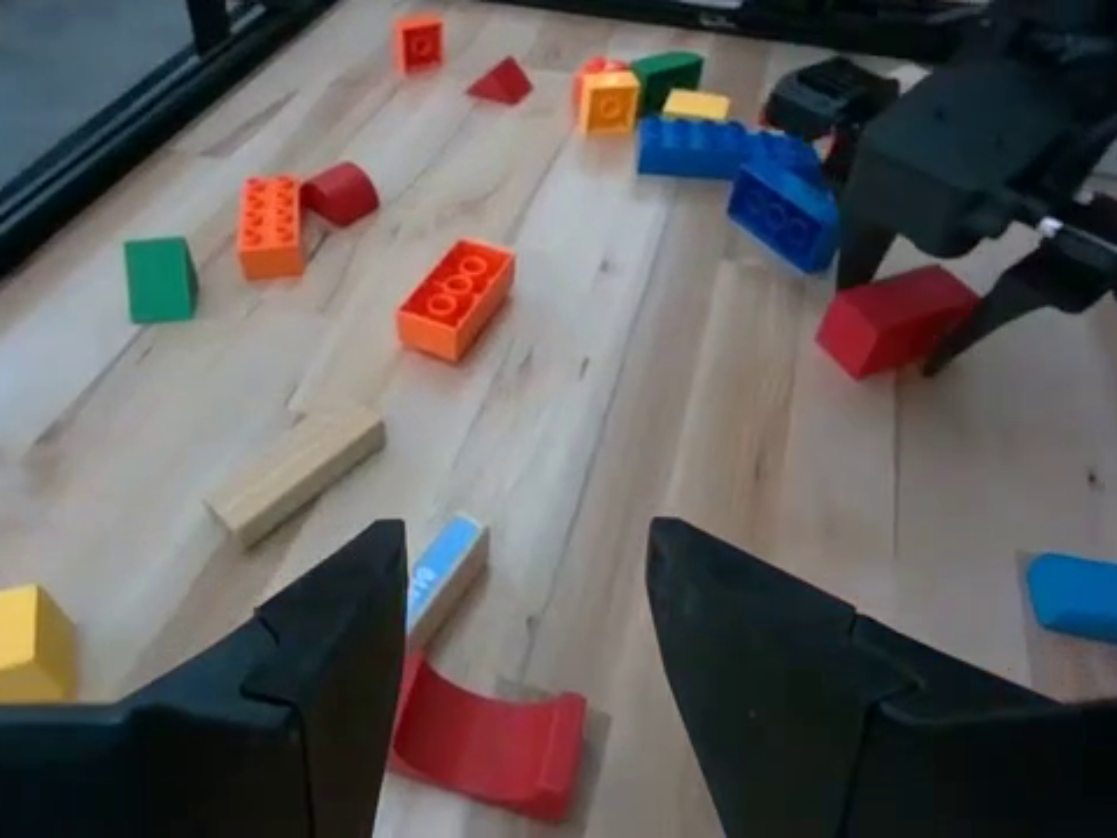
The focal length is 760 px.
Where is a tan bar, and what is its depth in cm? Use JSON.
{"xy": [296, 473], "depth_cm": 29.6}
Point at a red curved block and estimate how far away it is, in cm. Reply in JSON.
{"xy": [485, 734], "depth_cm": 23.2}
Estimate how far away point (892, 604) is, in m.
0.273
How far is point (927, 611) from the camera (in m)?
0.271
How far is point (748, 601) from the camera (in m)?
0.077
